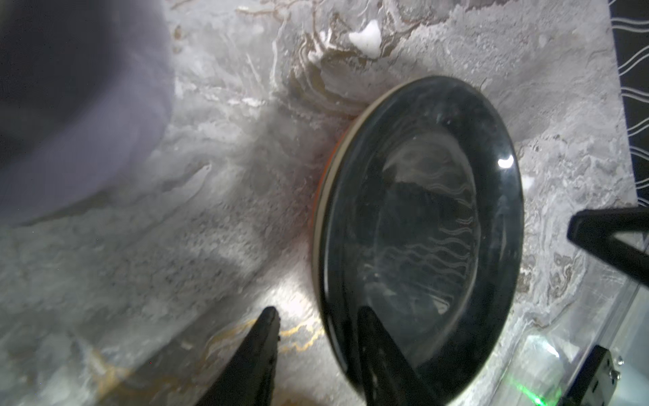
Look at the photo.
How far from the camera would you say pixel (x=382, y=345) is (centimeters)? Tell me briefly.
The camera sees pixel (x=382, y=345) at a depth of 6.8 centimeters.
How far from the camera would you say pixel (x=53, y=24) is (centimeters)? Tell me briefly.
The camera sees pixel (x=53, y=24) at a depth of 8.0 centimeters.
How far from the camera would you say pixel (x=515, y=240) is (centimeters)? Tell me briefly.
The camera sees pixel (x=515, y=240) at a depth of 14.5 centimeters.
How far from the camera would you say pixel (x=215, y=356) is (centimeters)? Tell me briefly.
The camera sees pixel (x=215, y=356) at a depth of 10.9 centimeters.
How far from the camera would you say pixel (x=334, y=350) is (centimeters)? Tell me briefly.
The camera sees pixel (x=334, y=350) at a depth of 8.3 centimeters.
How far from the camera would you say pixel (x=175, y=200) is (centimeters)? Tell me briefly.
The camera sees pixel (x=175, y=200) at a depth of 9.8 centimeters.
